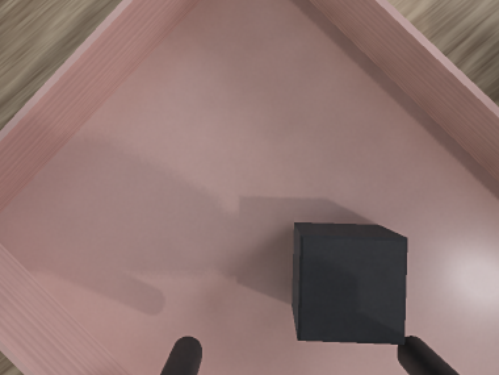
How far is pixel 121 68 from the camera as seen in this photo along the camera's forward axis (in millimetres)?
178

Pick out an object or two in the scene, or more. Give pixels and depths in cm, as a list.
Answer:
- tray [218,184]: 19.0 cm
- cube [349,283]: 14.7 cm

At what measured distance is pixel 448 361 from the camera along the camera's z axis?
0.186 meters

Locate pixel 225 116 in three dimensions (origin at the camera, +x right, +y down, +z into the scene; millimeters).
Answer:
(-12, -35, 188)

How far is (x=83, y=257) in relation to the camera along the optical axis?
0.638ft

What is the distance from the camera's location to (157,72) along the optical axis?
0.189 m

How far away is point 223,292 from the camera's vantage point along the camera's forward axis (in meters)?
0.191

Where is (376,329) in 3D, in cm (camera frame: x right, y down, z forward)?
(4.8, 5.4, 14.7)

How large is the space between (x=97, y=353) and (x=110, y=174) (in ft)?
0.284

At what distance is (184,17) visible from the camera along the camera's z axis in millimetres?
187

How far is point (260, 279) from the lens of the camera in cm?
19.0

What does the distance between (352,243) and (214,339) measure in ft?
0.297

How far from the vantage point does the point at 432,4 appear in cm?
18.4

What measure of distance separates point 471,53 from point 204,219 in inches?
6.11
